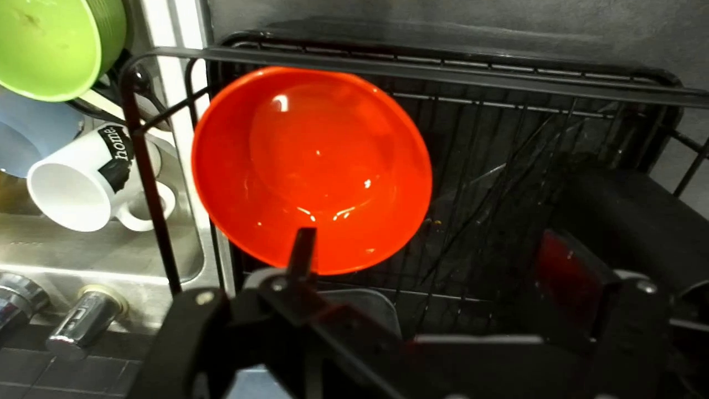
The distance between the camera and the glossy orange-red bowl near x=316, y=167 comes out to 28.0 cm.
The black dish rack near x=471, y=83 and point x=25, y=261 differ in depth, and the closer of them is the black dish rack near x=471, y=83.
The picture puts point x=482, y=114 at a depth of 27.0 cm.
